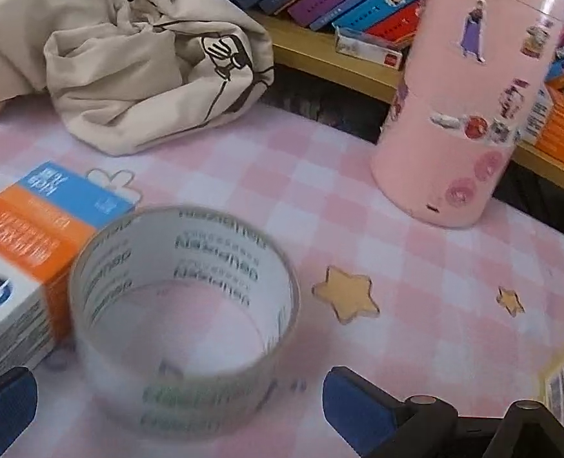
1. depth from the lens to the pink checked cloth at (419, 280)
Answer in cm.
26.2 centimetres
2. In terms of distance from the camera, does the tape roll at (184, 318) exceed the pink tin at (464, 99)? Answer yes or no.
no
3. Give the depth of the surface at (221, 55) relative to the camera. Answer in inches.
12.0 inches
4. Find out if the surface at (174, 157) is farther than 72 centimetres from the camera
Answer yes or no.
no
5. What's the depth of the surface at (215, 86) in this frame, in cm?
30.5 centimetres
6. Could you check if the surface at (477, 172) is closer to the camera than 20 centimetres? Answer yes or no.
no
